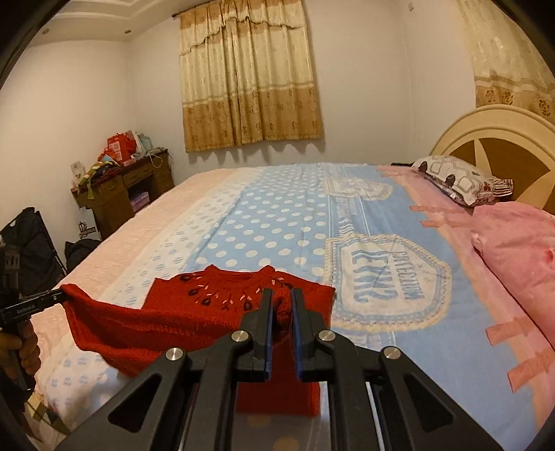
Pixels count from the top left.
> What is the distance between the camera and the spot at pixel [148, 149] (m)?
Roughly 2.181 m from the viewpoint.
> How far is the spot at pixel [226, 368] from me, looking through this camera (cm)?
Looks like 6.0 cm.
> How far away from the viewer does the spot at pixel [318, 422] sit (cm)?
Close to 19.9 cm.
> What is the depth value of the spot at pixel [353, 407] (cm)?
It's 4.4 cm away.
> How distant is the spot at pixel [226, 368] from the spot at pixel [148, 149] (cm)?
The distance is about 296.7 cm.
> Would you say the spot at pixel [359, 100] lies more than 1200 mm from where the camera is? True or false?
True.
